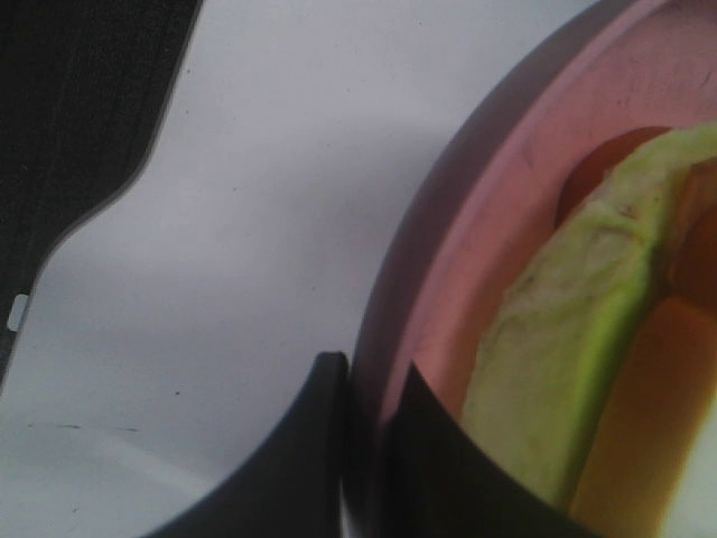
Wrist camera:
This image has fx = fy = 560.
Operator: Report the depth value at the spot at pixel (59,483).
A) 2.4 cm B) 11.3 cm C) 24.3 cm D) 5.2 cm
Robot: C
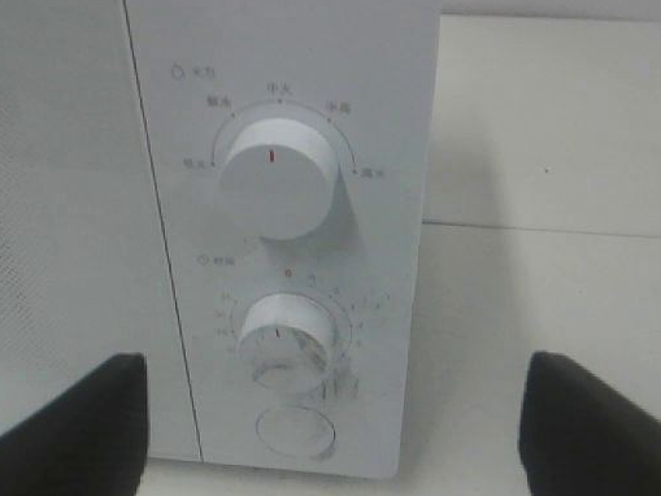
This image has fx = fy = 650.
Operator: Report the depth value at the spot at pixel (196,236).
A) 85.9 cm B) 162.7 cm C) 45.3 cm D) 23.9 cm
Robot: D
